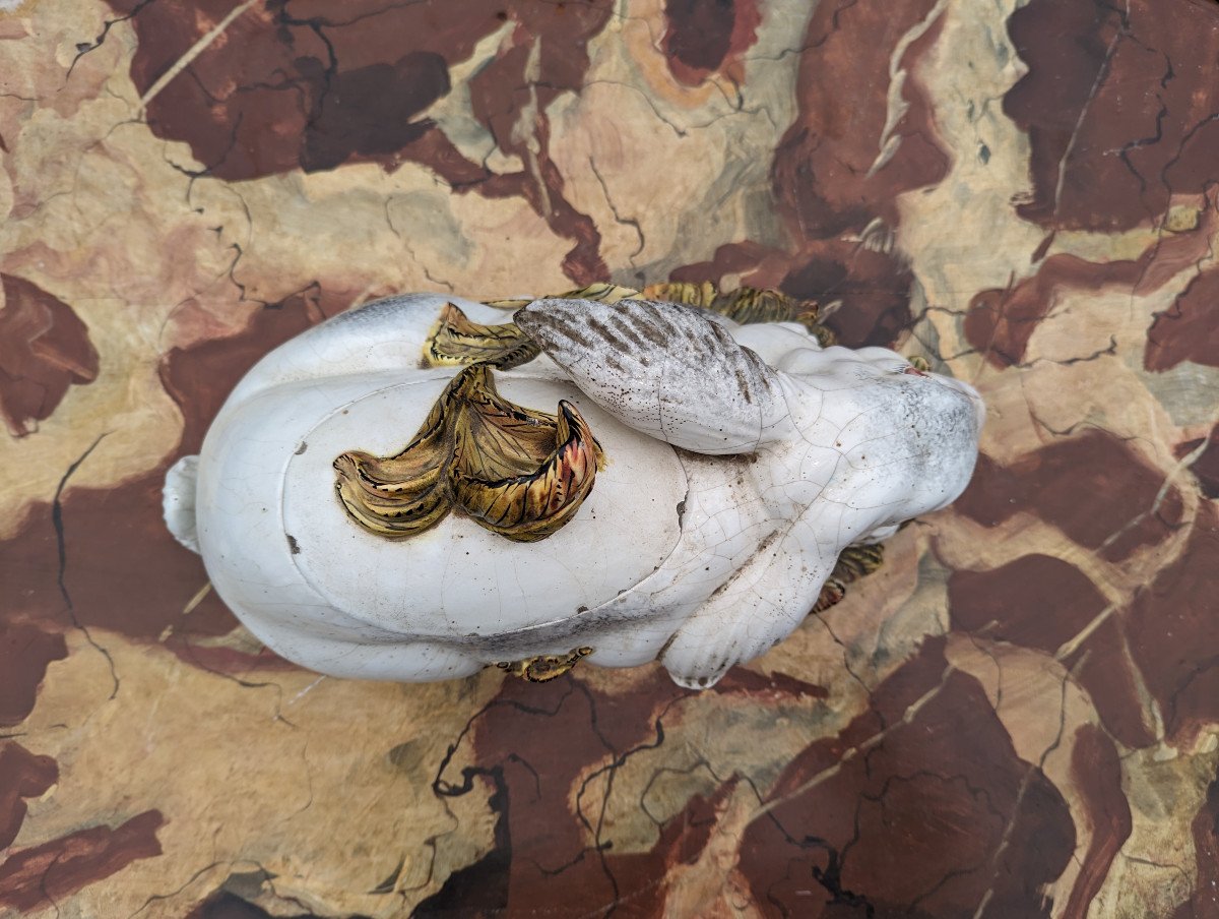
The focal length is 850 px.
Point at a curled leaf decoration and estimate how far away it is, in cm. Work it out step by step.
Location: (475, 467)
Endpoints: (336, 488), (599, 446)
Span in pixels = sqrt((599 - 336)**2 + (488 - 446)**2) = 266 px
Actual span ~ 9.6 cm
Distance = focal length * actual span / span in pixels = 850 * 9.6 / 266 = 30.7 cm
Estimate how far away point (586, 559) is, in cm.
33.2
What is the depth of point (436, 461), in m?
0.315
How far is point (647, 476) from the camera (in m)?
0.344
